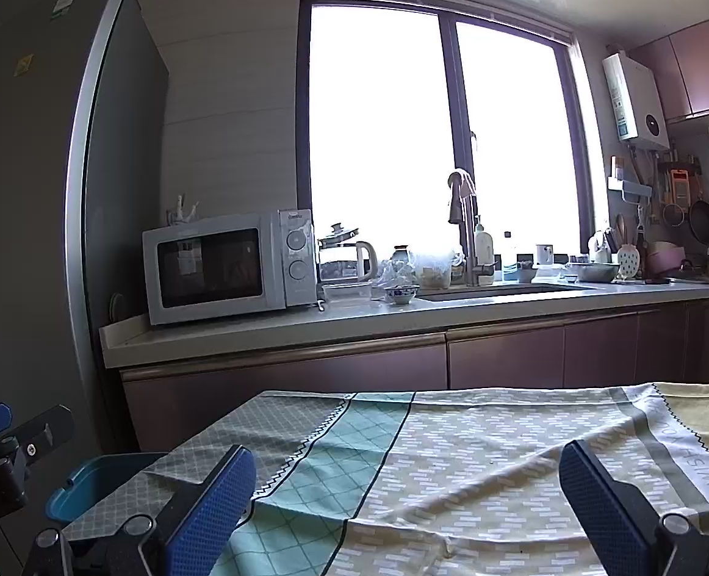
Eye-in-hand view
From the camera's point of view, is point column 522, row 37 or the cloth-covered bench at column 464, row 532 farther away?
The more distant is point column 522, row 37.
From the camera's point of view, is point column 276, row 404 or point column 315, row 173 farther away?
The more distant is point column 315, row 173.
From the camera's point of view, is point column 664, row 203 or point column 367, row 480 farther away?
The more distant is point column 664, row 203.
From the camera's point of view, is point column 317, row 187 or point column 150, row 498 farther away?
The more distant is point column 317, row 187.
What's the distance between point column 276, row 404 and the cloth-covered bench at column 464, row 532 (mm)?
roughly 364 millimetres
